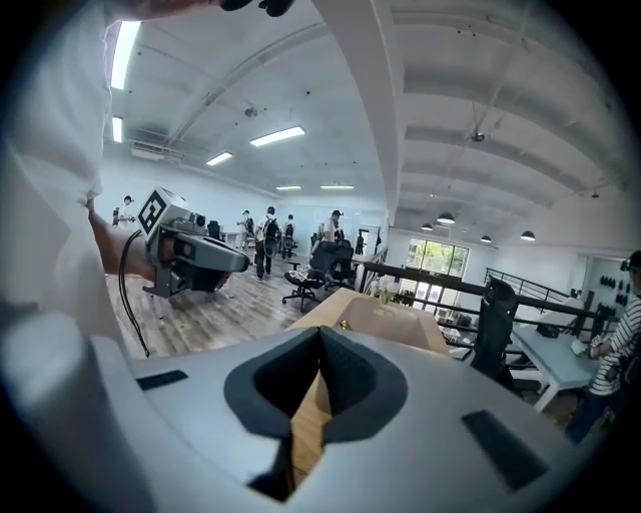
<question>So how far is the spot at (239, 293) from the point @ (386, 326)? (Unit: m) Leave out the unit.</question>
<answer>2.53</answer>
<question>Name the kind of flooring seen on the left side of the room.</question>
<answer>Wood-look planks</answer>
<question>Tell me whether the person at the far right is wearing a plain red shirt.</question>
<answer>No, that person is wearing a striped shirt.</answer>
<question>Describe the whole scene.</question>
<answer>A wide fisheye view shows a bright indoor space with white walls, a curved white ceiling and several people standing around. A hand on the left holds a grey device with a black-and-white square marker, and dark gripper jaws fill the foreground. Office chairs, a dark railing and a table are also visible.</answer>
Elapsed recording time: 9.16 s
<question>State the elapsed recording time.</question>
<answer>The elapsed recording time is 9.16 s.</answer>
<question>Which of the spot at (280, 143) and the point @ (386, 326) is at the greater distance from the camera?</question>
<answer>spot at (280, 143)</answer>
